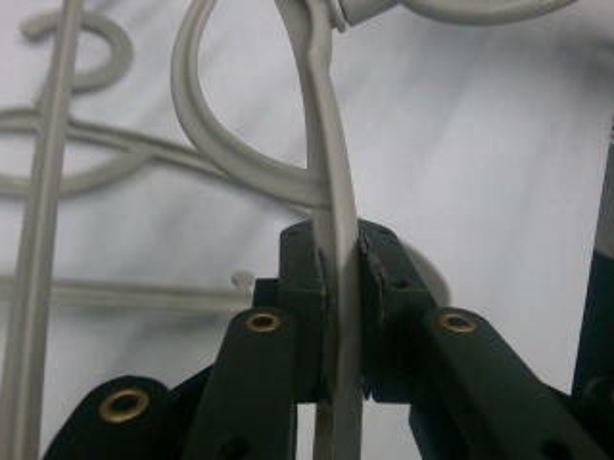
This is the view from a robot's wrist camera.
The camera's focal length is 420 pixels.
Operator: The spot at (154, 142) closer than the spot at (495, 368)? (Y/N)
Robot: N
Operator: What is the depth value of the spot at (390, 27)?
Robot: Somewhere near 30.4 centimetres.
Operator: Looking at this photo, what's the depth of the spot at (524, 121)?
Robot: Somewhere near 28.2 centimetres.
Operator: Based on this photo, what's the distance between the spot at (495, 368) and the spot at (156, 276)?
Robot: Just about 16.6 centimetres.
